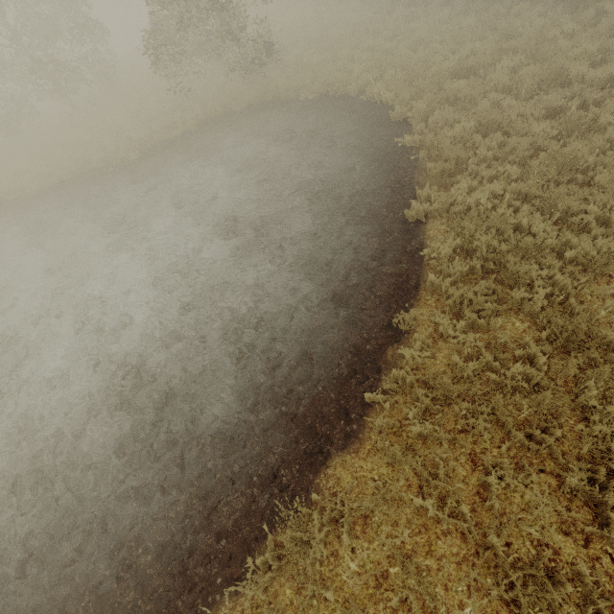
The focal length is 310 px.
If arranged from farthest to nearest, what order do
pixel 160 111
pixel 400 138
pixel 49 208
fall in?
pixel 160 111 > pixel 49 208 > pixel 400 138

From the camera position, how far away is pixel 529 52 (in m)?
8.91

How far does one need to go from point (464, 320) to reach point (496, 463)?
2178 mm

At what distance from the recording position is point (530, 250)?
5344mm

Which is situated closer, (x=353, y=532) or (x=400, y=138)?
(x=353, y=532)

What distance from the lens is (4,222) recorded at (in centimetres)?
1402

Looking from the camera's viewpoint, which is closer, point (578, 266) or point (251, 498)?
point (251, 498)

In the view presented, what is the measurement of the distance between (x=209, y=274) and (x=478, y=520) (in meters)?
7.16

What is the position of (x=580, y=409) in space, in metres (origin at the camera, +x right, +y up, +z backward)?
(3.67, -1.37, -4.11)

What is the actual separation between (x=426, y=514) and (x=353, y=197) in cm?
704

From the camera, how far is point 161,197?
11.3 metres

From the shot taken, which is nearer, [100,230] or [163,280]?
[163,280]

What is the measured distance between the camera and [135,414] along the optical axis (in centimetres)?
604

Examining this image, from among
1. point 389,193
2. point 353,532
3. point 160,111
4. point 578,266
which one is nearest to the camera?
point 353,532

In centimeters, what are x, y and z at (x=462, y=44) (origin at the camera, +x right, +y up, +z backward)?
(570, 959, -1122)

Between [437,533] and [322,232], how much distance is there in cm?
621

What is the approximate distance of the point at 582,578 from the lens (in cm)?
317

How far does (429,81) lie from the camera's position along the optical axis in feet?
32.7

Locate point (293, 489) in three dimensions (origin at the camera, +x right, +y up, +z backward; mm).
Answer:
(-202, -2660, -4469)

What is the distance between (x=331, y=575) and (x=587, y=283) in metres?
5.86

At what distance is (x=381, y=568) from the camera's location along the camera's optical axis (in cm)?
371

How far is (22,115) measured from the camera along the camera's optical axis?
1888cm
